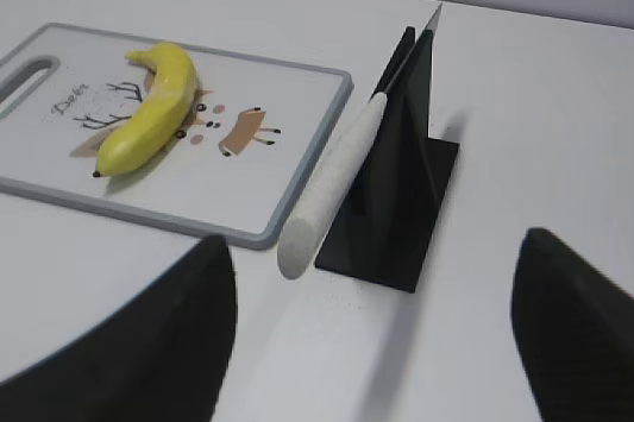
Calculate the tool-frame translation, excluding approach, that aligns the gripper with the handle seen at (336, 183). left by 0.7 inches; down by 2.5 inches
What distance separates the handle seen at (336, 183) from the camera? about 11.8 inches
